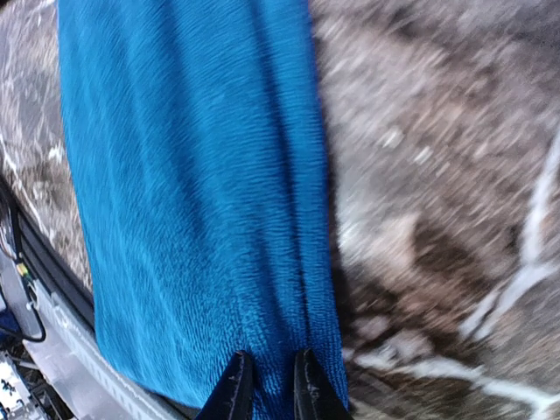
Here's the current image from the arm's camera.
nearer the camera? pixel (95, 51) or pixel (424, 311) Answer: Pixel (424, 311) is nearer the lens.
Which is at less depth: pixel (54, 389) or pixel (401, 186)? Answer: Pixel (401, 186) is closest.
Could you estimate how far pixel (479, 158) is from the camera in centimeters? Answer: Somewhere near 6.0 cm.
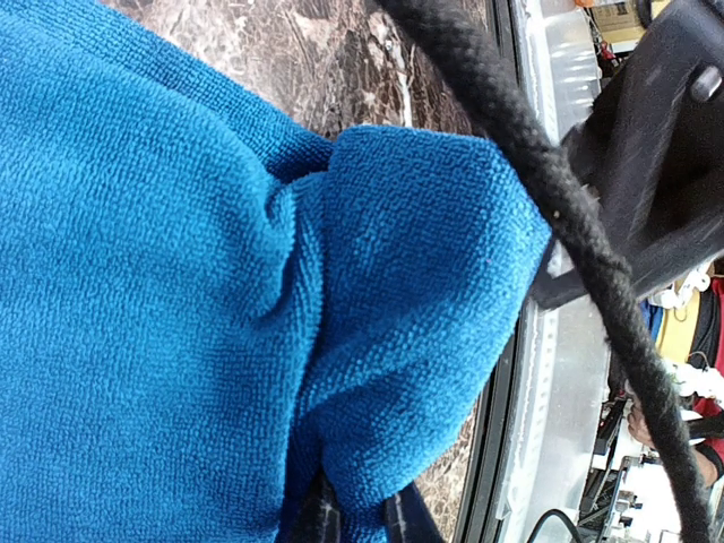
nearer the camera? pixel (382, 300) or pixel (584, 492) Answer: Pixel (382, 300) is nearer the lens.
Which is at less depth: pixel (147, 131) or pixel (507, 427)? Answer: Pixel (147, 131) is closest.
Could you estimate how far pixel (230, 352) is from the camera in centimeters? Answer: Somewhere near 7.6 cm.
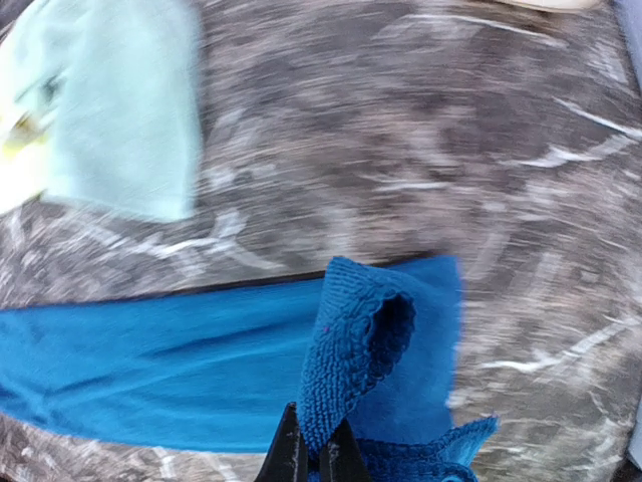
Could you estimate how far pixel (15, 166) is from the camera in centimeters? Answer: Somewhere near 22.5 cm.
